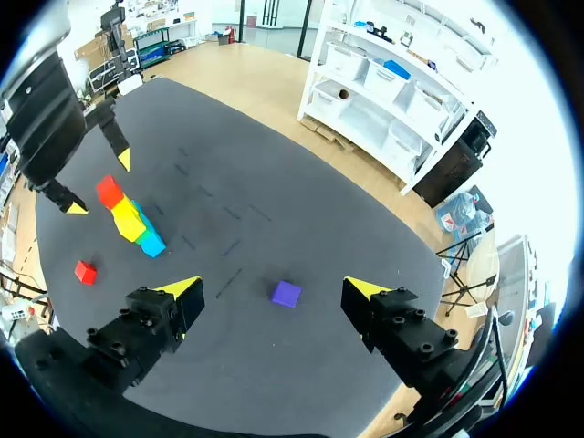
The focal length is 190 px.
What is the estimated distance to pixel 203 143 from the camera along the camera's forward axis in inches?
14.73

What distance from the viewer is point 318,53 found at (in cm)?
100.1

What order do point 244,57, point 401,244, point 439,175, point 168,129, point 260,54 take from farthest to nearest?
point 260,54
point 244,57
point 439,175
point 168,129
point 401,244

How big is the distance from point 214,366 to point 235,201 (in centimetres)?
26.8

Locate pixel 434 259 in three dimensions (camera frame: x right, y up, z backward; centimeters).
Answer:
(34.6, -10.5, -32.0)

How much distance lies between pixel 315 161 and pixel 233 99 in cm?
168.1

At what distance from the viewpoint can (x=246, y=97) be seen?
1670 millimetres

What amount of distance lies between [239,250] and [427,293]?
37.7cm

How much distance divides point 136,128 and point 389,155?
5.063ft

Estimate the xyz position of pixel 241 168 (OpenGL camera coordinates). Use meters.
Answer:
(-0.073, 0.085, -0.355)

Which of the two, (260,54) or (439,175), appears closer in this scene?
(439,175)

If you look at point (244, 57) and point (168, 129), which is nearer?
point (168, 129)

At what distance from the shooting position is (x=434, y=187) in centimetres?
120.9

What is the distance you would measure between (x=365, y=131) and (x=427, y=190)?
73.0 cm

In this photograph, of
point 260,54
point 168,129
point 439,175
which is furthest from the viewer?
point 260,54

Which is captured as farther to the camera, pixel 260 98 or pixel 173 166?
pixel 260 98

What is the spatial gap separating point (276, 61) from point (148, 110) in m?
2.72

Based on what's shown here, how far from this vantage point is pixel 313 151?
1422 millimetres

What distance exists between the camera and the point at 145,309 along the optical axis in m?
0.06

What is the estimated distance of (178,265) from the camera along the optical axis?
0.845 ft

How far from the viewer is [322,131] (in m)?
1.49

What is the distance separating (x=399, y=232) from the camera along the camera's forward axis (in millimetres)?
338

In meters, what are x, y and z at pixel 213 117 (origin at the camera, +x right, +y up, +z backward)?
(-0.165, 0.239, -0.420)
